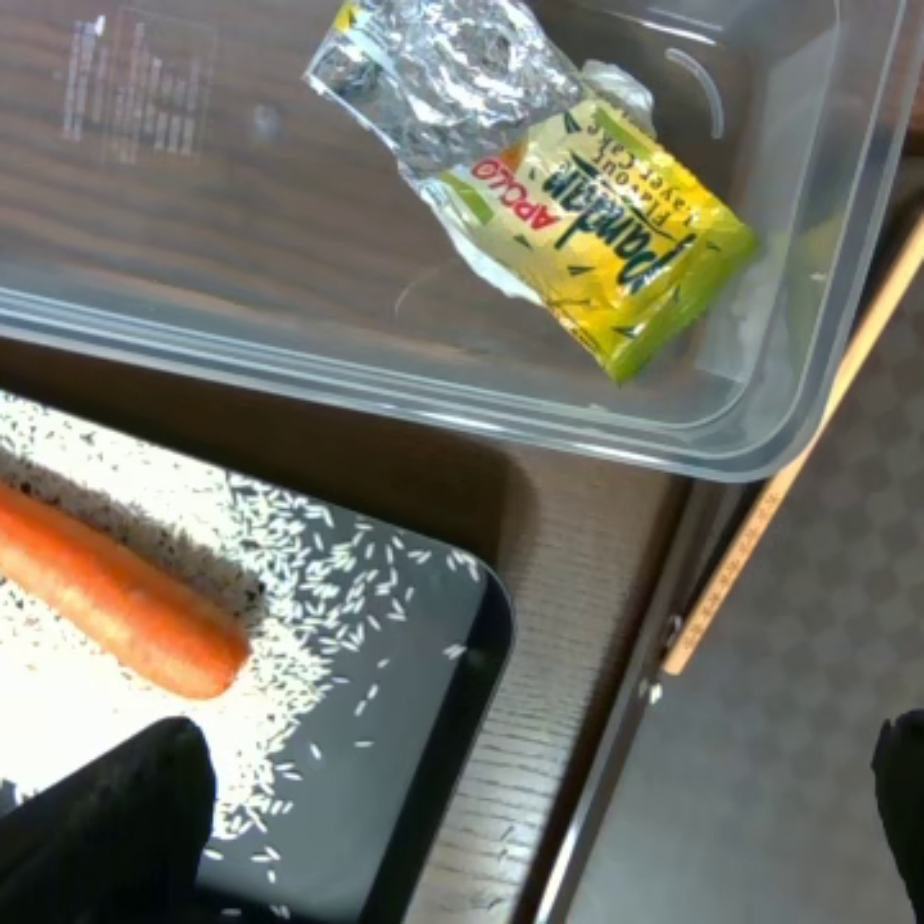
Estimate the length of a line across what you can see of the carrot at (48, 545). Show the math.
True size ≈ 2.6 cm
Edges: (21, 587), (68, 517)
Apparent size = √((68 − 21)² + (587 − 517)²) = 84 px
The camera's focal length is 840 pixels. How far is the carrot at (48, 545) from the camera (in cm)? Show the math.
Depth = focal length × true size / apparent size = 840 × 2.6 / 84 = 26.0 cm
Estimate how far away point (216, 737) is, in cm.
29.2
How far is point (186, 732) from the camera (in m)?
0.090
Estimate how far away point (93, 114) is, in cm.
25.6
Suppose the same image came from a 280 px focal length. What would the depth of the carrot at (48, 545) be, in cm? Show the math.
Depth = focal length × true size / apparent size = 280 × 2.6 / 84 = 8.7 cm
